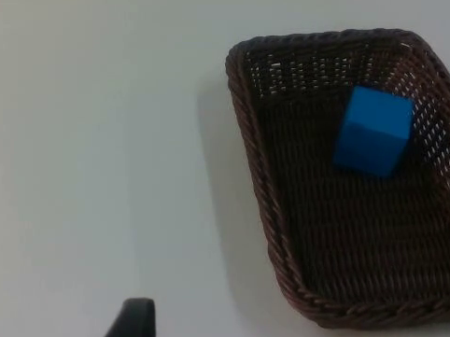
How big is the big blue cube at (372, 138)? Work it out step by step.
Real size ≈ 6.9 cm
Edges: (363, 172), (386, 93)
Apparent size = sqrt((386 - 363)^2 + (172 - 93)^2) = 82 px
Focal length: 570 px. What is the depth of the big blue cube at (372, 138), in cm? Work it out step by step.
Distance from the camera = focal length * real size / apparent size = 570 * 6.9 / 82 = 48.0 cm
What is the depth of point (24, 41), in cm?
66.5
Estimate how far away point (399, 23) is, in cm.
67.1
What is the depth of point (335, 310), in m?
0.36
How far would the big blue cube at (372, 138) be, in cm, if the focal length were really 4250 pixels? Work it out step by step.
Distance from the camera = focal length * real size / apparent size = 4250 * 6.9 / 82 = 357.6 cm
